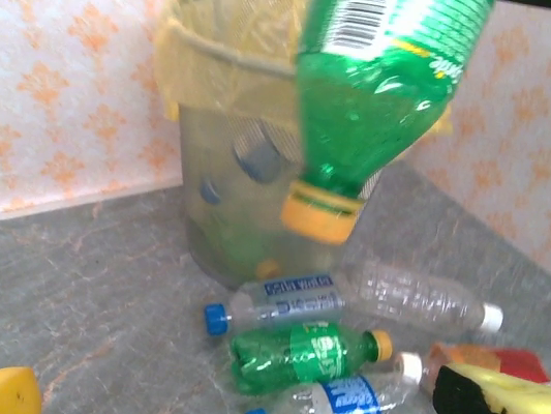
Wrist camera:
Input: Pretend the robot grabs the bin at (201, 122) and brings it to the green bottle at (376, 81). Does the gripper carry it left or right in the frame? Answer in JSON.
Output: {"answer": "right"}
Input: Look at the cola-style bottle at (325, 412): is the bin at (201, 122) to its left or its right in the photo? Answer in JSON.
Output: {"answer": "left"}
Input: Which direction on screen, down or up, brings the green bottle at (376, 81) to the blue-label bottle at (278, 298)? Answer in JSON.
Output: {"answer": "down"}
Input: Does sliding the green bottle at (376, 81) across to the cola-style bottle at (325, 412) bring it closer to the camera or take it farther from the camera? Answer in JSON.
Output: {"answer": "farther"}
Input: what side of the blue-label bottle at (278, 298) is the gripper on, horizontally speaking, in this image? Answer in JSON.
Output: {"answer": "left"}
Input: To be at the bin at (201, 122), must the green bottle at (376, 81) go farther from the camera or closer to it? Answer in JSON.
Output: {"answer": "farther"}
Input: Which way, closer to the camera or farther from it, must the green bottle at (376, 81) be carried to arrive at the blue-label bottle at (278, 298)? Answer in JSON.
Output: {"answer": "farther"}
